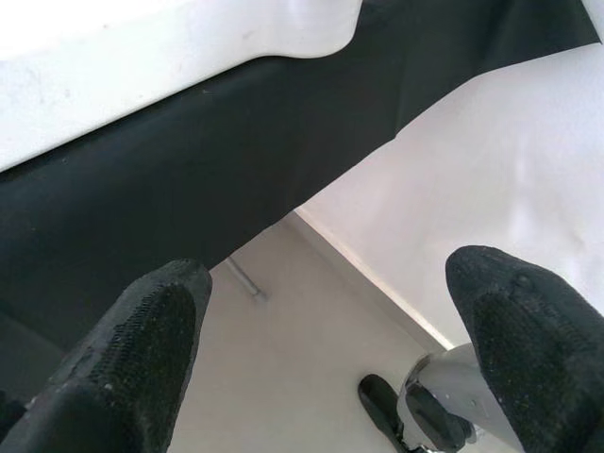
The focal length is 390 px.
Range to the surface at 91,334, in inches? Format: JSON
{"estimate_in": 3}
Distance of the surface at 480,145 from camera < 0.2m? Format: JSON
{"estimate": false}
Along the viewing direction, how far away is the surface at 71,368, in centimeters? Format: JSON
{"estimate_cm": 6}
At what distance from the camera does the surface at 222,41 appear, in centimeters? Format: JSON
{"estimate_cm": 18}
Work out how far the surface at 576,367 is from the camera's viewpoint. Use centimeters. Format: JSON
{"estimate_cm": 6}
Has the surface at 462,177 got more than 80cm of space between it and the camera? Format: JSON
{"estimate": false}
